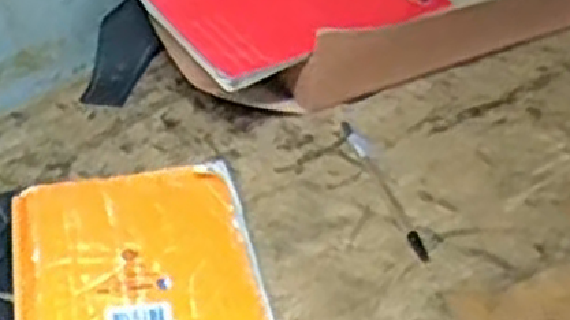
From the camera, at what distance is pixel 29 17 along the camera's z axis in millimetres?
740

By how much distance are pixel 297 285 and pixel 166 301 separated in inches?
3.21

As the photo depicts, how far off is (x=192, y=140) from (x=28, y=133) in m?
0.124

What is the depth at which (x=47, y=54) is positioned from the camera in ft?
2.522

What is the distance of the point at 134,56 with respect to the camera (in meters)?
0.774

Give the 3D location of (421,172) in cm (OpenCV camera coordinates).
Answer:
(9.4, 0.9, 67.8)

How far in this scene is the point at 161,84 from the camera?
76.6 cm

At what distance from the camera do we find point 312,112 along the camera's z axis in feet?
2.398

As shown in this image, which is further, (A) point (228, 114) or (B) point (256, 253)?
(A) point (228, 114)

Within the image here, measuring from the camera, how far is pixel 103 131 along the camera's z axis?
0.724 metres

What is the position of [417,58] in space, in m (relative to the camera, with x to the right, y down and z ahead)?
(0.101, -0.077, 0.743)

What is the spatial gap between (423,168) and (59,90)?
0.959 feet

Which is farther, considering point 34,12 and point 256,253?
point 34,12

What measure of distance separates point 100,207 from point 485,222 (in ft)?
0.825

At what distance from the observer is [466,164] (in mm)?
683

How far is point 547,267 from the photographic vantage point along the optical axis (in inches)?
23.94

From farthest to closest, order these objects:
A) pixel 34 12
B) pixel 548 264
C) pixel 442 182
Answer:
1. pixel 34 12
2. pixel 442 182
3. pixel 548 264

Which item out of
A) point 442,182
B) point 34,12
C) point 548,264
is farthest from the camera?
point 34,12

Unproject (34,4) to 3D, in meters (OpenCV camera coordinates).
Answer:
(-0.190, -0.118, 0.736)

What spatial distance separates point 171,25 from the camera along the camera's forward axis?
712 mm

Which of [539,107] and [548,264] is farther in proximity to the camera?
[539,107]

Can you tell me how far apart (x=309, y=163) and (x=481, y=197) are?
0.395ft

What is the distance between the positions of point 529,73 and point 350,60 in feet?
0.507
